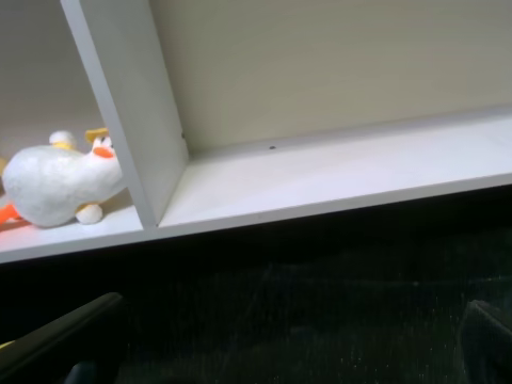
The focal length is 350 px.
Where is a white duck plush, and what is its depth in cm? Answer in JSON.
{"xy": [60, 180], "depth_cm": 31.1}
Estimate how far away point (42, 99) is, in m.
0.416
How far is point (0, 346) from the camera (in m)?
0.327
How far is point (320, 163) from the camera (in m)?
0.396
